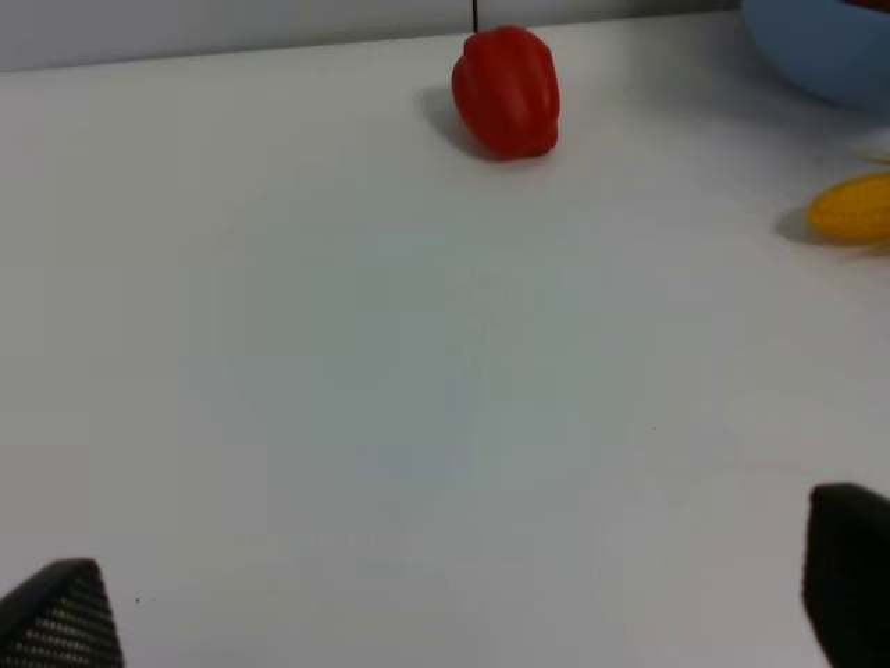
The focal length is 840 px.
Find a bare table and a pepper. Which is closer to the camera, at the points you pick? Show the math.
Bare table: at (346, 348), depth ≈ 46.0 cm
Pepper: at (505, 92), depth ≈ 53.2 cm
Compare the depths: 46.0 < 53.2
Closer: bare table
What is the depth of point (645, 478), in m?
0.396
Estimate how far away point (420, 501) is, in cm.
39.4
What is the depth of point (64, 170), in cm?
58.4
